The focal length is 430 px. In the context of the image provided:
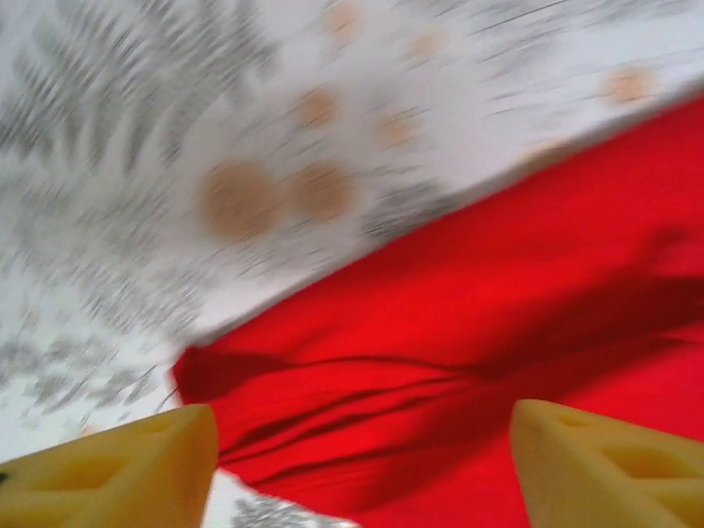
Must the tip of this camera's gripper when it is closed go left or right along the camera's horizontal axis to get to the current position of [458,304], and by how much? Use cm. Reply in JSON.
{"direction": "right", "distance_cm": 4.2}

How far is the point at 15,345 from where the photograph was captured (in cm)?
21.7

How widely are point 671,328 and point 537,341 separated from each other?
1.99 inches

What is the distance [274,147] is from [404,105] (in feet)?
0.209

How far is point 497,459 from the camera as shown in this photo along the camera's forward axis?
0.565 ft

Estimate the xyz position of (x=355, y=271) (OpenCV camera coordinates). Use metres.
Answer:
(0.000, 0.003, 0.192)

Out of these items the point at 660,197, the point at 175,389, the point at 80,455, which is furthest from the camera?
the point at 175,389

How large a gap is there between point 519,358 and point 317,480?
4.04 inches

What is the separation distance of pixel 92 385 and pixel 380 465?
5.79 inches

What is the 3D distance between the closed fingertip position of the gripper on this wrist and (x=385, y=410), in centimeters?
9.8

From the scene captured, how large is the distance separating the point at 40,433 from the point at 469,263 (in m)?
0.228

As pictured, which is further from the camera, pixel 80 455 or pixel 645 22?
pixel 645 22

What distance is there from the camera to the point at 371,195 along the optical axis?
198mm

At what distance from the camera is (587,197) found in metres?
0.179

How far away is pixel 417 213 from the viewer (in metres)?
0.195

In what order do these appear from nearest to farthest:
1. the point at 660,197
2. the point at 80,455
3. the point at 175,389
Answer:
the point at 80,455 → the point at 660,197 → the point at 175,389

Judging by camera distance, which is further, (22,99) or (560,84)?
(22,99)

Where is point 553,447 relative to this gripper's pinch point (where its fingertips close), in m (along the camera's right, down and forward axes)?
(0.033, -0.002, -0.019)

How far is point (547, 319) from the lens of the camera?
179mm

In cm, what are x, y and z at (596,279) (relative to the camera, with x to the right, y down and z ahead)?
(10.1, 0.6, 17.8)

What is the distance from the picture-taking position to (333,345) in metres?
0.187

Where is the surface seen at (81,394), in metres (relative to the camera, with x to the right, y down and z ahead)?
(-0.137, 0.065, 0.213)

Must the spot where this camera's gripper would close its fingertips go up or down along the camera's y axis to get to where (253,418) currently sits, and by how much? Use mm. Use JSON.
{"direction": "down", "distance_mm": 34}

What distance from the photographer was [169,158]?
0.208 m

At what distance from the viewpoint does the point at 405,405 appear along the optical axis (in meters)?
0.186

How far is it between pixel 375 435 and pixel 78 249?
17.1cm

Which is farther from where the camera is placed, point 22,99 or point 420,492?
point 22,99
